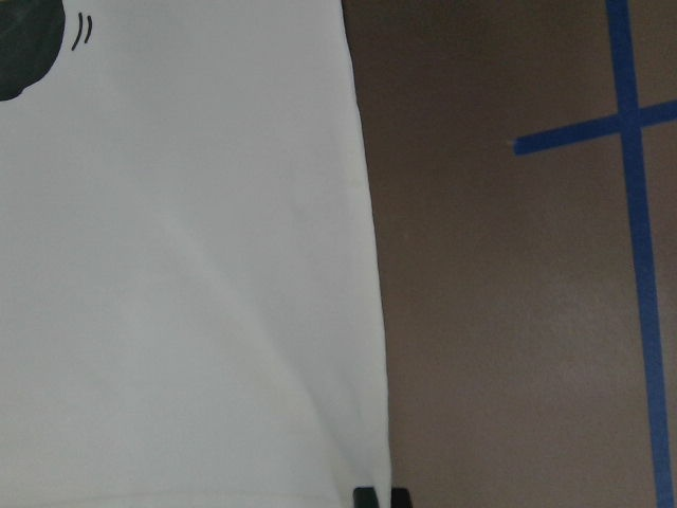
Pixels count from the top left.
**Question:** What distance is there between the surface at <580, 76> and the surface at <462, 262>?
[a] 113 mm
[b] 181 mm
**Answer:** a

**Question:** Depth to the surface at <580, 76>, please.
[a] 246 mm
[b] 483 mm
**Answer:** a

**Question:** What's the depth of the surface at <596, 187> in this frame?
[a] 469 mm
[b] 257 mm
**Answer:** b

**Question:** From this vantage point, how far off is the surface at <462, 262>?
[a] 1891 mm
[b] 283 mm
[c] 533 mm
[d] 1004 mm
**Answer:** b

**Question:** If you measured from the camera, would the surface at <562, 433> or the surface at <603, 98> be closer?
[a] the surface at <603, 98>
[b] the surface at <562, 433>
**Answer:** a

**Question:** Estimate the distance between the camera and the surface at <485, 153>.
[a] 429 mm
[b] 266 mm
**Answer:** b

